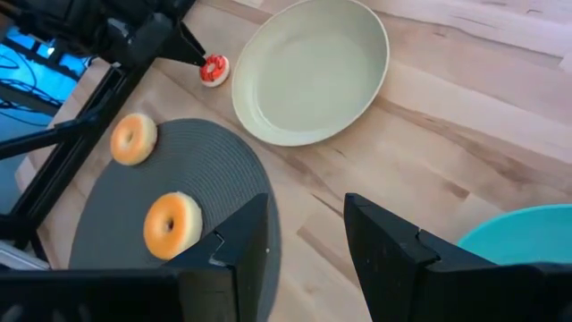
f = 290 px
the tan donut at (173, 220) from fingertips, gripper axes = left by 147 mm, down by 141 mm, forward by 211 mm
